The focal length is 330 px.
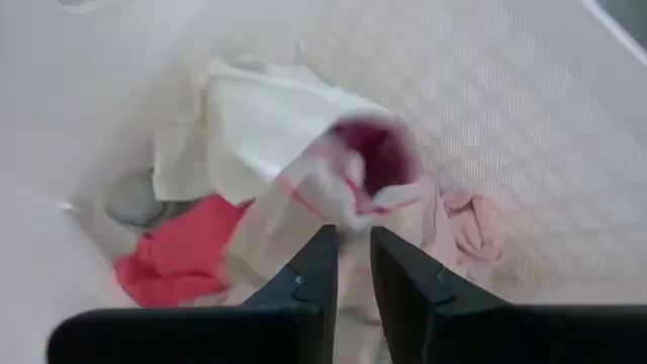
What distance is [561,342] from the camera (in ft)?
0.120

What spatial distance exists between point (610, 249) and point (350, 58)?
249mm

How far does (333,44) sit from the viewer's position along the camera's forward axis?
30.4 centimetres

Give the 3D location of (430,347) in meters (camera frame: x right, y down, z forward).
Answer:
(0.019, 0.031, 0.062)

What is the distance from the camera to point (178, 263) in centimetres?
23.8

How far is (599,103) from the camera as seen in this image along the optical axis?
17.8cm

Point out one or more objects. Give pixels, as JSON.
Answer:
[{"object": "pale garment", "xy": [314, 192]}]

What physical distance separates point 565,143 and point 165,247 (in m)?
0.282

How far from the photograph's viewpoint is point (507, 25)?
18.5cm

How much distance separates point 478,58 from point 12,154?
287 mm

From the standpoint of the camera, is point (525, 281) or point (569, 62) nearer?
point (569, 62)

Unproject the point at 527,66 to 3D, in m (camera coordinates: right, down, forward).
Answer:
(0.116, -0.069, 0.191)

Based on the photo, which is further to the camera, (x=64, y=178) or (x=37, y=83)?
(x=64, y=178)

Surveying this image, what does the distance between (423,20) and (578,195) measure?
159 millimetres

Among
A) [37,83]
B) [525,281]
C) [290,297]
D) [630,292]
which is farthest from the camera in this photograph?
[525,281]

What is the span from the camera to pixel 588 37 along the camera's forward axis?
169 millimetres

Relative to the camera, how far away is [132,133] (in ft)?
0.821

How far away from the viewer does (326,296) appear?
0.064 meters
